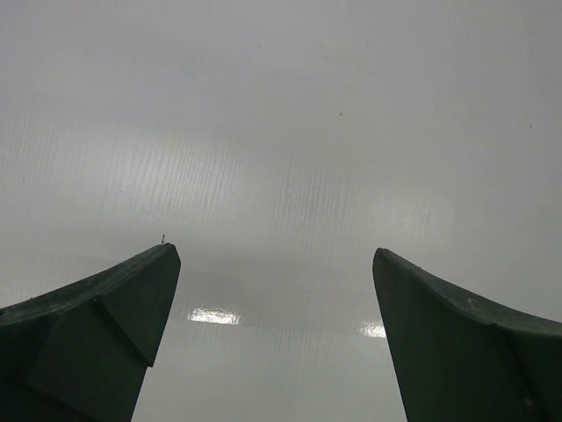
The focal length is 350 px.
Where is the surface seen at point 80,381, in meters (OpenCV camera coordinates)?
(-0.047, 0.041, 0.081)

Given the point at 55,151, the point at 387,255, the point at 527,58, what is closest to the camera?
the point at 387,255

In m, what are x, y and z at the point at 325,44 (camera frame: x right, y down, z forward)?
(0.046, -0.170, 0.354)

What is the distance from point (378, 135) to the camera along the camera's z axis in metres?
0.374

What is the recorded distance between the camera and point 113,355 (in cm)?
9.7

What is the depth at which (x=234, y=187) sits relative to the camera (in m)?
0.334

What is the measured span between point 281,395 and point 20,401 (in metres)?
0.327

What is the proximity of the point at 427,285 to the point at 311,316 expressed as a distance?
277 millimetres

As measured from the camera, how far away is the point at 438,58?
39.2 cm

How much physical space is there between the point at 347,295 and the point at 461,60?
0.992 ft

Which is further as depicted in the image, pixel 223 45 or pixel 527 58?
pixel 527 58

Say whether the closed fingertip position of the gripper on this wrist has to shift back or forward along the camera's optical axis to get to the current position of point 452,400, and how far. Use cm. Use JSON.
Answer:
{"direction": "back", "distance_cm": 7.0}

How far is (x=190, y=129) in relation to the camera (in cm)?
32.2

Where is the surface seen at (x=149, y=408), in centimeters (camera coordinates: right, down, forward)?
(-12.0, 18.3, 31.7)

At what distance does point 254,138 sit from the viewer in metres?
0.338

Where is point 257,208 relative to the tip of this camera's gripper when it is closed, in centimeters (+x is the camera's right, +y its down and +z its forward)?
(-1.8, -1.8, 19.1)

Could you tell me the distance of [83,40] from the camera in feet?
0.971

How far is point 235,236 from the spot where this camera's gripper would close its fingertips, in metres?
0.191

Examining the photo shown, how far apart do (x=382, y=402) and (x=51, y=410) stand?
39.0 cm

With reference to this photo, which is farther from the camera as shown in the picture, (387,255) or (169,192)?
(169,192)

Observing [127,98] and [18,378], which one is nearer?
[18,378]

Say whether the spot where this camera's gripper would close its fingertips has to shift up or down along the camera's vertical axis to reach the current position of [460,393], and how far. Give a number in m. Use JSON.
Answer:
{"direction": "down", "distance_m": 0.025}

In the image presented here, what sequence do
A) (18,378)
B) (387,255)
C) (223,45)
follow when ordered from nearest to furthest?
(18,378)
(387,255)
(223,45)

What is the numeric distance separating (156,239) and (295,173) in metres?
0.147

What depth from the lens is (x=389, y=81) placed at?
1.233ft

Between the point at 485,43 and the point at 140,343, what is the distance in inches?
18.91

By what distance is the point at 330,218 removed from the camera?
36.2 centimetres
